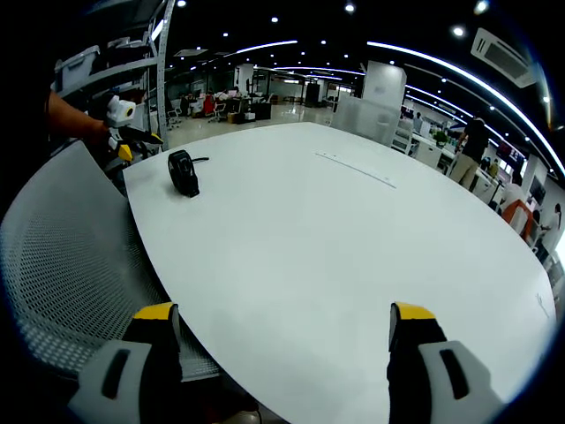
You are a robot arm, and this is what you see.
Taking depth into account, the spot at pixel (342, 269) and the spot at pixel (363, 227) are 11.8 centimeters apart.
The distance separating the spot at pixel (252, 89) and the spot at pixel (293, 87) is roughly 146.3 centimeters.
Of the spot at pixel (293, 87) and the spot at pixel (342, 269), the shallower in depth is the spot at pixel (342, 269).
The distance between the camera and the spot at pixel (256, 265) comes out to 24.7 centimeters.
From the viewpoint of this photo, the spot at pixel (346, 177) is 50.0 centimeters away.
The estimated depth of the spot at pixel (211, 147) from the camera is 61.6 centimeters.
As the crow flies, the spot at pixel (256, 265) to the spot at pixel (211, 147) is 54.4 centimeters.
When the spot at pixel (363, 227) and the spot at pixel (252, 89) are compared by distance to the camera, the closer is the spot at pixel (363, 227).
